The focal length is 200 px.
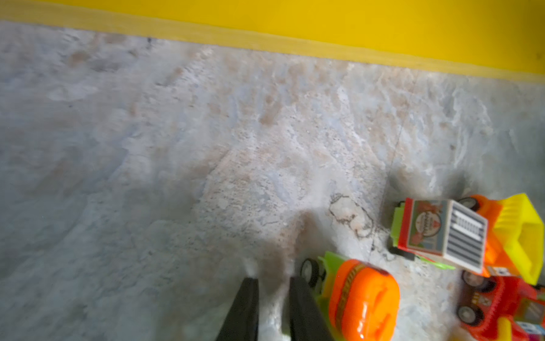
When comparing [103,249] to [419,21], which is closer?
[103,249]

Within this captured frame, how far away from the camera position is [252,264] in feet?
0.34

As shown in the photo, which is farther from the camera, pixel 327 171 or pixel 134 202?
pixel 327 171

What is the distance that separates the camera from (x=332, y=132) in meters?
0.13

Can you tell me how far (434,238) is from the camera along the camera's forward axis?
96mm

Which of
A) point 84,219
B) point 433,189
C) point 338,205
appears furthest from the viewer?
point 433,189

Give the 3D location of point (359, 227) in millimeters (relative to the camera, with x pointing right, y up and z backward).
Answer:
(53, -33, -124)

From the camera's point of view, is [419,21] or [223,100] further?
[419,21]

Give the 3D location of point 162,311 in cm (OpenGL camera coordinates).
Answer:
(-4.9, -5.9, -9.1)

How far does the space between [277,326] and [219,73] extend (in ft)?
0.42

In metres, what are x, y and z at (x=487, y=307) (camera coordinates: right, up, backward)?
(0.135, -0.080, -0.126)

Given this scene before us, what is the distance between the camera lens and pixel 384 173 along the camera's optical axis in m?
0.13

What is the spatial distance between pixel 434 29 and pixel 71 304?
258 millimetres

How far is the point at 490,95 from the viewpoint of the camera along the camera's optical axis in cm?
17.4

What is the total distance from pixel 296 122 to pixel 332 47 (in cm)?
4.7

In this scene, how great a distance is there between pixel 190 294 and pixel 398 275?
12.2 cm

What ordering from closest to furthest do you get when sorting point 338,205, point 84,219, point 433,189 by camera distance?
1. point 84,219
2. point 338,205
3. point 433,189

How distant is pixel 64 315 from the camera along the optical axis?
0.08m

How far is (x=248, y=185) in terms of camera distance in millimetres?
108

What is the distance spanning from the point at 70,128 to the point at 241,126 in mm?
73

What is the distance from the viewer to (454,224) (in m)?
0.10

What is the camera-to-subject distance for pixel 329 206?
0.12 meters
